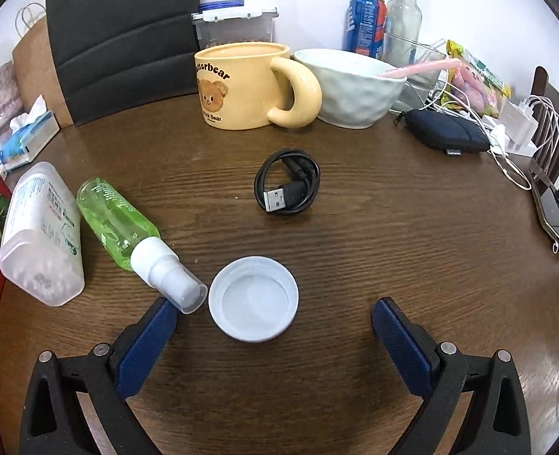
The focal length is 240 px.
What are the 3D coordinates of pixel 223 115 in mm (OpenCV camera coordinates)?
(-51, -105, 199)

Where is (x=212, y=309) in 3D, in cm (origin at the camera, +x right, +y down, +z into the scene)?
(-3.0, 3.6, 9.7)

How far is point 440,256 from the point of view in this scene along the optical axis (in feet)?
0.432

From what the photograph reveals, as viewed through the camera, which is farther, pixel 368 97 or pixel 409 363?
pixel 368 97

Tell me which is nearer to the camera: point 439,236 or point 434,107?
point 439,236

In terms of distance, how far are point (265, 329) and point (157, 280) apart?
2.11 inches

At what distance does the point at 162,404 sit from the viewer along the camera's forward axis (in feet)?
0.260

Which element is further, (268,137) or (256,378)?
(268,137)

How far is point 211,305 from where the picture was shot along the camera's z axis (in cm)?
9.8

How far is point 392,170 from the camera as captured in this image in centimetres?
18.2

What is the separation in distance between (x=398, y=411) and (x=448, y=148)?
0.252 metres

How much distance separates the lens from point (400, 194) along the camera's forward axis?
6.47 inches

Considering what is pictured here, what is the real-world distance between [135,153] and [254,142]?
121mm

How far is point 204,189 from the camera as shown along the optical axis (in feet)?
0.534

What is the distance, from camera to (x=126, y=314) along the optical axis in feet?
0.347

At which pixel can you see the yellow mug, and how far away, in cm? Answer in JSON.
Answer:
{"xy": [239, 85], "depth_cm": 17.4}

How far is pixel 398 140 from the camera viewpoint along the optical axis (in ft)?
0.701

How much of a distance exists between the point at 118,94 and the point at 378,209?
0.376 metres
